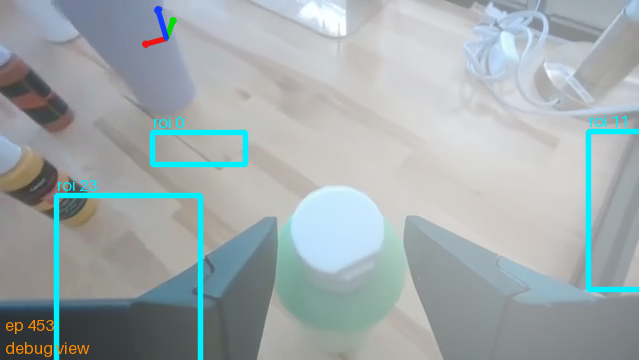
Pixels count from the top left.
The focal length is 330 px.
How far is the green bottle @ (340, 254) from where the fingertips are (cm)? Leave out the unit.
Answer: 2
